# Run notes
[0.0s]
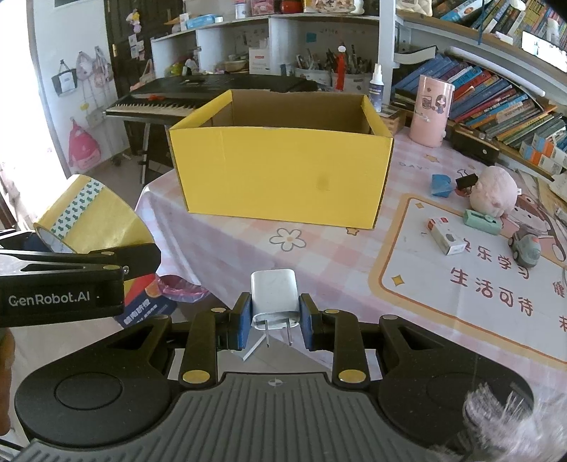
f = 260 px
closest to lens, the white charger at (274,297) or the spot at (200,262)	white charger at (274,297)
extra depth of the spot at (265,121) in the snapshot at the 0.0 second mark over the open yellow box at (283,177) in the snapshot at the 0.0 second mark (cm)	16.5
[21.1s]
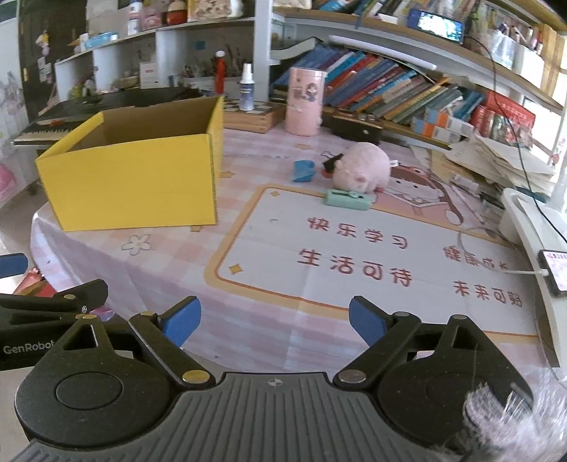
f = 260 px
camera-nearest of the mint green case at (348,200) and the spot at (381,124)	mint green case at (348,200)
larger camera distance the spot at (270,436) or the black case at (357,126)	black case at (357,126)
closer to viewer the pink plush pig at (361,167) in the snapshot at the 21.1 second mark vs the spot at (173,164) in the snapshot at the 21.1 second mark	spot at (173,164) in the snapshot at the 21.1 second mark
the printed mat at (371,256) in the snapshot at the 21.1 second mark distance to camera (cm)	30.8
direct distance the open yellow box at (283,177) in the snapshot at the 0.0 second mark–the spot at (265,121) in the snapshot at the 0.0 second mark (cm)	21.7
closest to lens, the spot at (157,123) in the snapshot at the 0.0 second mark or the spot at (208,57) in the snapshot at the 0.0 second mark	spot at (157,123) in the snapshot at the 0.0 second mark
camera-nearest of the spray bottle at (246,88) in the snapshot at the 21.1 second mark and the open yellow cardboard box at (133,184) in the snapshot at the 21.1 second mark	open yellow cardboard box
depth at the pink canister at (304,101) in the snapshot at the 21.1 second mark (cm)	55.3
